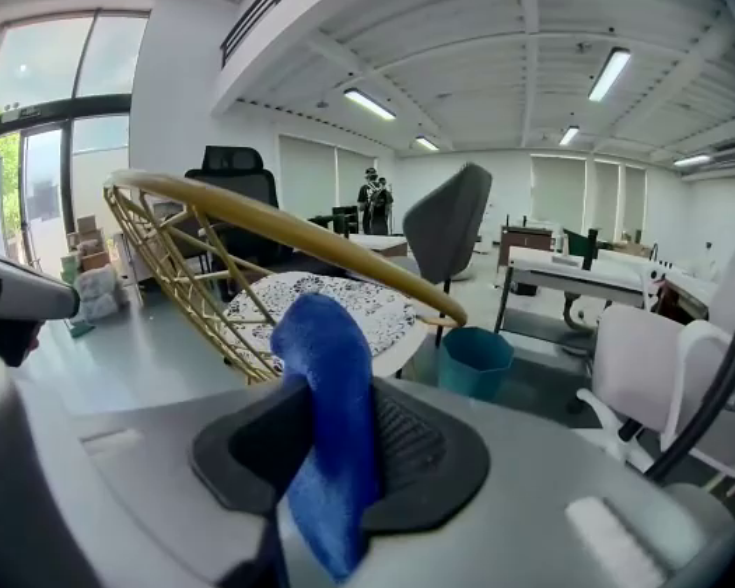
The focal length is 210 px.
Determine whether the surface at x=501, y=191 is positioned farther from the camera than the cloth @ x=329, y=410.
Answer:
Yes.
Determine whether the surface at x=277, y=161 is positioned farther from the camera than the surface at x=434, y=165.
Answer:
No.
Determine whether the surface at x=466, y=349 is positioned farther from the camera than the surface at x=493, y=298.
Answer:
No.
